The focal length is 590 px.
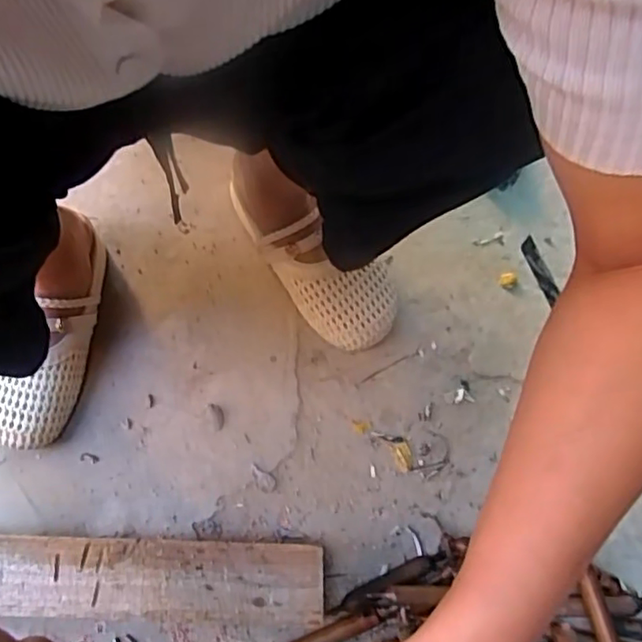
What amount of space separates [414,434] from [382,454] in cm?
4.0

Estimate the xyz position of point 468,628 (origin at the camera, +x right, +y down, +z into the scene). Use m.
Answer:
(0.064, 0.137, 0.253)

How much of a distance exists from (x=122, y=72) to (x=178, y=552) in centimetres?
39.1

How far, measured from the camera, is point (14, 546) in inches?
19.11

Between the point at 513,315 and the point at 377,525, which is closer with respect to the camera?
the point at 377,525

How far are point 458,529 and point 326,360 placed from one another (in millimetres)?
217

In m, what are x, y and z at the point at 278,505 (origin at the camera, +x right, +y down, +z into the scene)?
(-0.045, 0.188, 0.573)

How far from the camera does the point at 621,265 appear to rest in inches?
11.50

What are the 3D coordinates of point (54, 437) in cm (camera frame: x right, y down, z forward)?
(-26.9, 11.8, 55.7)

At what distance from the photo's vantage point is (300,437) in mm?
599

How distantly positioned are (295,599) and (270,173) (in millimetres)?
399

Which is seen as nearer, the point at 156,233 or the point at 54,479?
the point at 54,479

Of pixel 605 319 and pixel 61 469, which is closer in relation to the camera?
pixel 605 319

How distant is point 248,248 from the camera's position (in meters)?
0.664

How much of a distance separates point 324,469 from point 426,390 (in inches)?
5.38

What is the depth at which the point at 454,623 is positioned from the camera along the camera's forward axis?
0.258 m

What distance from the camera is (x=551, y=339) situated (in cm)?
31.1

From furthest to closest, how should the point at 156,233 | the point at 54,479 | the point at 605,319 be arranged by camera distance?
1. the point at 156,233
2. the point at 54,479
3. the point at 605,319

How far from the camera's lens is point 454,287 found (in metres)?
0.680

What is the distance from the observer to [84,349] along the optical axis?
0.589 m

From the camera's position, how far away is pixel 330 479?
1.932 feet

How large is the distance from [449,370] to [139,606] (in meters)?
0.388

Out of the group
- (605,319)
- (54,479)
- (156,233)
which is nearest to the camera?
(605,319)
